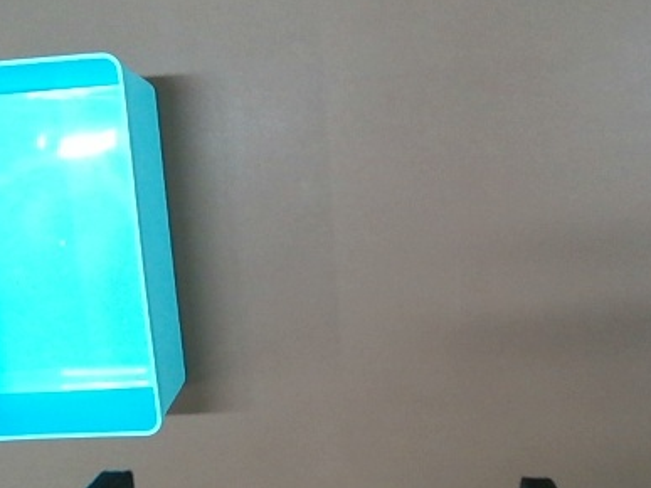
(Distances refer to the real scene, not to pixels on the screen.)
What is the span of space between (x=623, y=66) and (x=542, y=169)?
118 mm

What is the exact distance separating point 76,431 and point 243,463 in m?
0.172

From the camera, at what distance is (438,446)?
64.8 cm

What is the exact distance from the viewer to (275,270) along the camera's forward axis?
0.643m

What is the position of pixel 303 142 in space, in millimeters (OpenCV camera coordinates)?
(-20, -96, 626)

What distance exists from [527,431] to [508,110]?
0.317 m

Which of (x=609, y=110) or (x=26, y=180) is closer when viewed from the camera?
(x=609, y=110)

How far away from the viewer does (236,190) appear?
2.092 feet

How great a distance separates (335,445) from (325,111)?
0.331 m

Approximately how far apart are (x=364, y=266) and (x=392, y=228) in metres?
0.047

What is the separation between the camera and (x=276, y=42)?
61.7 centimetres

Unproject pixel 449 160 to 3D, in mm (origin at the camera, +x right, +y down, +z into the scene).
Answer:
(119, -78, 614)

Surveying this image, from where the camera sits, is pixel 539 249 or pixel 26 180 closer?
pixel 539 249

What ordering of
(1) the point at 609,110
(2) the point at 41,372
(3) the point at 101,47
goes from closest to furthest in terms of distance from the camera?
(1) the point at 609,110
(3) the point at 101,47
(2) the point at 41,372

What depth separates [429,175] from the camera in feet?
2.025

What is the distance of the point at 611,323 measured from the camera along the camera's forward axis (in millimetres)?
616

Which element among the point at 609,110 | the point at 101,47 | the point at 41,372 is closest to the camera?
the point at 609,110

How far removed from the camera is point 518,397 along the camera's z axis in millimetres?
634

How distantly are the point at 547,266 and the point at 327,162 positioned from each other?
0.234 m

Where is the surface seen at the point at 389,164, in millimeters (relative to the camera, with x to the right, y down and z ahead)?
(62, -75, 620)

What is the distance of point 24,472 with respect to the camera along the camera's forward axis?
694mm

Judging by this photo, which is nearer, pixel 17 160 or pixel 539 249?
pixel 539 249

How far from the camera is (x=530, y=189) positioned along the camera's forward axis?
2.000 ft
